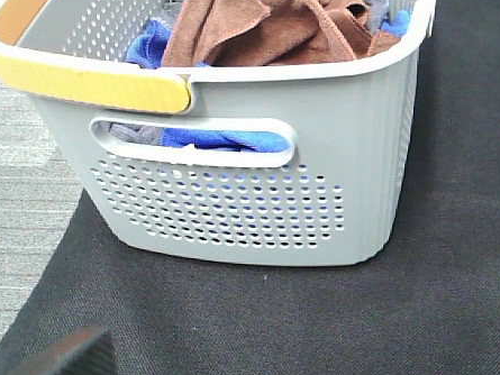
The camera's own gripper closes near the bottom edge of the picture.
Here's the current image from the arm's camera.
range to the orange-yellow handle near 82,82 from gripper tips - 0.24 m
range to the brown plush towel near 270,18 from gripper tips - 0.39 m
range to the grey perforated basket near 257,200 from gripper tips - 0.25 m
